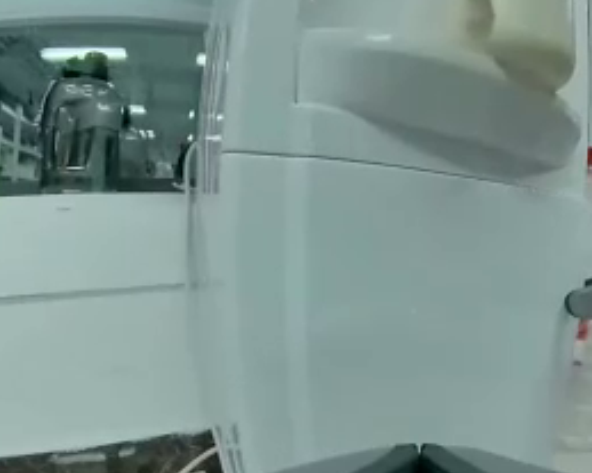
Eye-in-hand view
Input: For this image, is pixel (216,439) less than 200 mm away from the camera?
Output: nope
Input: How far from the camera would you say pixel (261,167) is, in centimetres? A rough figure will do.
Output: Roughly 15 cm from the viewpoint.
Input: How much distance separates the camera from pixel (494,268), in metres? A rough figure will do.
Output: Roughly 0.19 m.
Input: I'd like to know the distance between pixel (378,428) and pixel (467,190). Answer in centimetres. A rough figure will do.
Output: Somewhere around 14 cm.
